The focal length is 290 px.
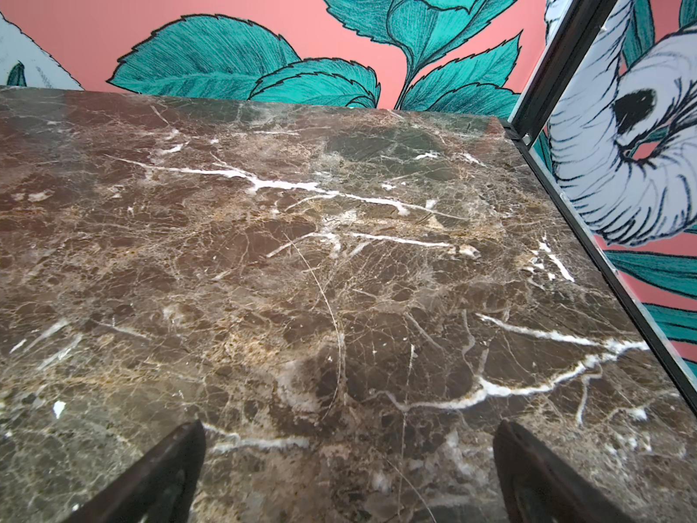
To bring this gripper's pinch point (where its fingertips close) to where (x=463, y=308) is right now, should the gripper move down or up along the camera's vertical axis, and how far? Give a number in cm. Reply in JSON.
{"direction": "up", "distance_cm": 2.2}

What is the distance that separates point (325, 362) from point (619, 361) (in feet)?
0.63

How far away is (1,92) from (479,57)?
0.54m

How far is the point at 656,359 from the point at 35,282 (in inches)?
16.20

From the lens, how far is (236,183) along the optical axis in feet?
0.86

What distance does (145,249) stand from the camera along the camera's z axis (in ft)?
0.69

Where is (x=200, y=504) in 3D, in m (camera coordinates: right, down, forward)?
(-0.067, 0.103, 0.129)

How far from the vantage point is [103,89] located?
14.23 inches

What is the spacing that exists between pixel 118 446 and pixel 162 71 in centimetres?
37.9

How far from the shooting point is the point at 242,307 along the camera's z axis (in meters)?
0.19

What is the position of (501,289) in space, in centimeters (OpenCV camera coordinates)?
(11.3, 1.9, 21.7)

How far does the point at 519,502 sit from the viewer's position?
0.08 metres

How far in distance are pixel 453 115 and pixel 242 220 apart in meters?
0.29

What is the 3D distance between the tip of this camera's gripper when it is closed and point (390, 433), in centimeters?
7.1

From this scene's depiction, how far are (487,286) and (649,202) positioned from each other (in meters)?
0.20

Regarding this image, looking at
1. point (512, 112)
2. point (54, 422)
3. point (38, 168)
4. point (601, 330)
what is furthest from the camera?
point (512, 112)

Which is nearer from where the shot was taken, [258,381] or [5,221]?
[258,381]

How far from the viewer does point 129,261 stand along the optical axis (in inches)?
8.01

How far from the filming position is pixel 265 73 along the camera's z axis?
0.36 m

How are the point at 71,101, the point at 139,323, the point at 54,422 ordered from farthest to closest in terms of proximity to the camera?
the point at 71,101 → the point at 139,323 → the point at 54,422

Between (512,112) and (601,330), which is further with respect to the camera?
(512,112)

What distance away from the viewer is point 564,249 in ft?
0.82

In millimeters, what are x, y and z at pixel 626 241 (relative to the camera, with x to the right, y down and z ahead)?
(277, -18, 295)

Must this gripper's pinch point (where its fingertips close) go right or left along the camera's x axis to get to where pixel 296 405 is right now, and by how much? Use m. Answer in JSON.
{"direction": "left", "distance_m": 0.028}

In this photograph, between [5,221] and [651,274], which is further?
[651,274]

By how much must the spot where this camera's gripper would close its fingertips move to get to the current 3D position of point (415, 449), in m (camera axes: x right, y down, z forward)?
(0.035, 0.038, 0.056)

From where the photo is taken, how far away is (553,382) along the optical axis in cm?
17.8
